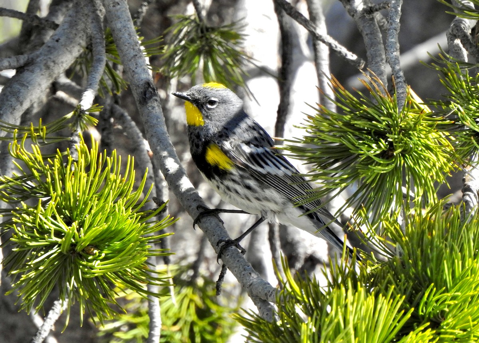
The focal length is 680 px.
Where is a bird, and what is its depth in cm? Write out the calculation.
Location: (249, 165)
Endpoints: (182, 92), (351, 257)
Span in the image = √((351 − 182)² + (257 − 92)²) = 236 px
Physical span ≈ 12.4 cm
Distance = focal length × physical span ÷ span in the image = 680 × 12.4 ÷ 236 = 35.7 cm
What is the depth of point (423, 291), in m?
0.218
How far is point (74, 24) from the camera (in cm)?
31.4
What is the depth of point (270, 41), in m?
0.436
